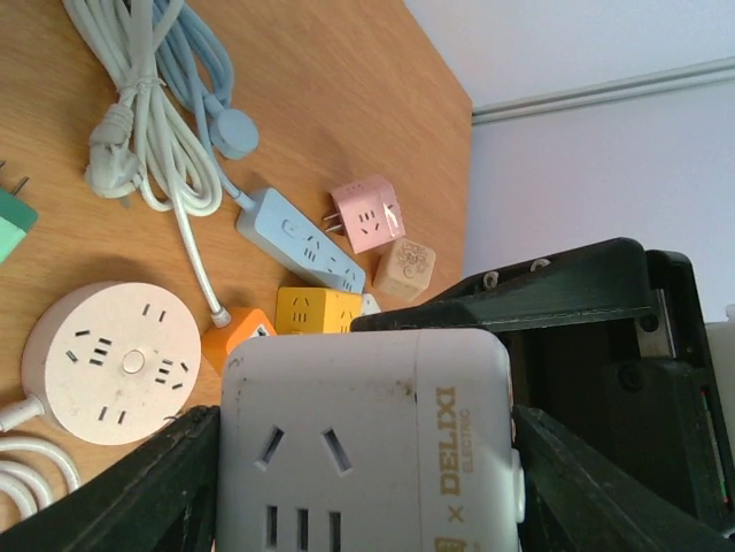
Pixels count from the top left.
Suppose this picture is shown in a mirrored, selfie-style preview. Does the pink adapter at (365, 213) appear on the left or right side of the round pink socket at (109, 362)? left
Someone behind the camera is looking at the pink adapter at (365, 213). Which way should they turn their head to see the round pink socket at (109, 362), left or right? left
Would a student be correct in claiming the camera is closer to the light blue strip at (301, 239) than to the white power strip at (345, 397)? no
